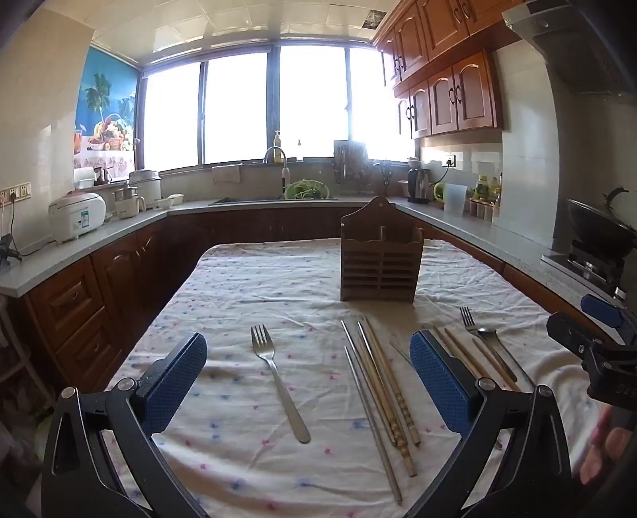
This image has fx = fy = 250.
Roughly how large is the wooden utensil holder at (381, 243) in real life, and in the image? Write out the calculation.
True size ≈ 19.0 cm
Opposite edges: (380, 299), (383, 197)
Size in pixels = √((383 − 380)² + (299 − 197)²) = 102 px
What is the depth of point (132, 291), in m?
0.99
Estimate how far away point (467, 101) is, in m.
0.86
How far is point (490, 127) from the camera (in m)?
0.75
